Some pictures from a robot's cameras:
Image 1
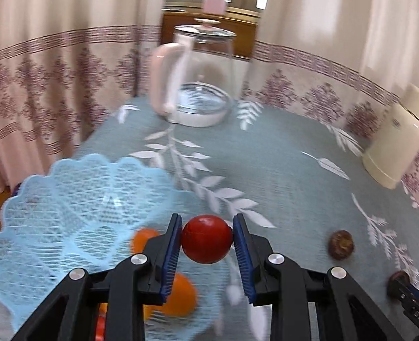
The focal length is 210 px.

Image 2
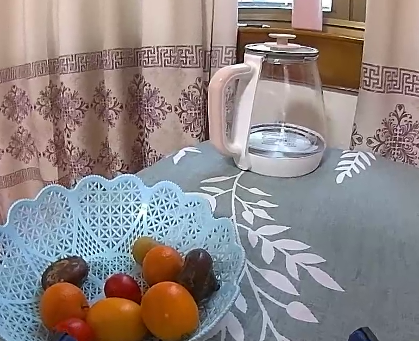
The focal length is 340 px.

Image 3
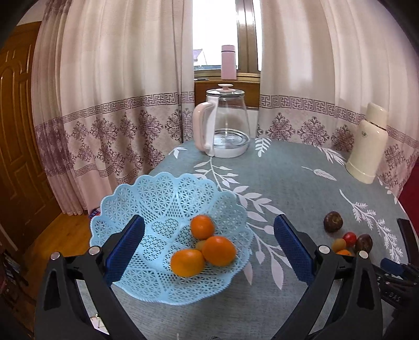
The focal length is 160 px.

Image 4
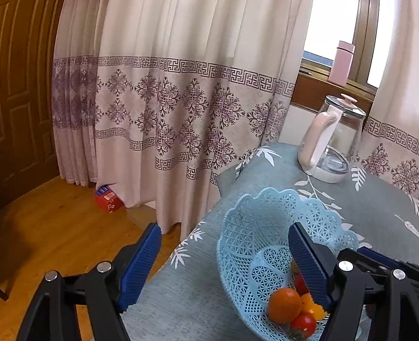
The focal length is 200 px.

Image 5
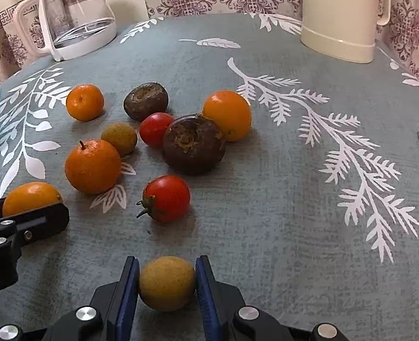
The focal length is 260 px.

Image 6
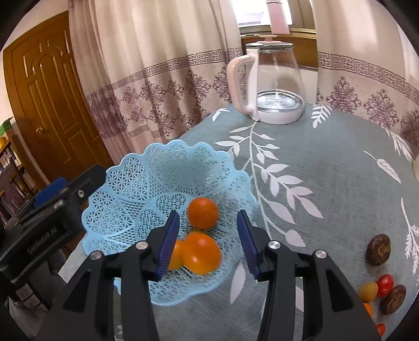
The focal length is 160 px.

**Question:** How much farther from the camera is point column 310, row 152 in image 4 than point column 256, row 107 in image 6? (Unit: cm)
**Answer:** 5.4 cm

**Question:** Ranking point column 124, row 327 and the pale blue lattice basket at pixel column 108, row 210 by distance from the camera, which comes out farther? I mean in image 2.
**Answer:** the pale blue lattice basket at pixel column 108, row 210

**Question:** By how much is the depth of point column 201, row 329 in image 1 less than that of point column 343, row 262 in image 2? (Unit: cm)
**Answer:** 18.2 cm

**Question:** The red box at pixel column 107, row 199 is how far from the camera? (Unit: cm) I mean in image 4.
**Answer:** 115.6 cm

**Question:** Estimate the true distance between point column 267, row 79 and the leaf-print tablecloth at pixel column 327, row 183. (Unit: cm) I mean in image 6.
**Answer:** 25.2 cm

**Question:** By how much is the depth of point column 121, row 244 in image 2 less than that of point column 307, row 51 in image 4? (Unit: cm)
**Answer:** 33.5 cm

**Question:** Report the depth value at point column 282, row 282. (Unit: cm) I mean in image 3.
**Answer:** 16.3 cm

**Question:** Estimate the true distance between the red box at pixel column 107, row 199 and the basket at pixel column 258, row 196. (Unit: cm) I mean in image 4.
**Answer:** 115.9 cm

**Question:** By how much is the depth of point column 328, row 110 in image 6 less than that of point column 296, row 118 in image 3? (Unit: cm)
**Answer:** 22.4 cm

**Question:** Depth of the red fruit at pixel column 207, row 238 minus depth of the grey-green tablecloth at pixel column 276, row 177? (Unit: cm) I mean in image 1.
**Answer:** -22.0 cm

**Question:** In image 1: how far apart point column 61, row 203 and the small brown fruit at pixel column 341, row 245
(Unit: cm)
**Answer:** 34.7 cm

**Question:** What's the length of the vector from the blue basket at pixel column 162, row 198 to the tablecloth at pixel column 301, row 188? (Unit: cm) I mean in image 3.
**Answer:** 30.5 cm

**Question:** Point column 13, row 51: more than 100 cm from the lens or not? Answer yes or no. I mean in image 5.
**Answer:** no

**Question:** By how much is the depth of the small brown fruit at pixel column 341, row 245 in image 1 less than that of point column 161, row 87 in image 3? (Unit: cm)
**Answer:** 35.4 cm

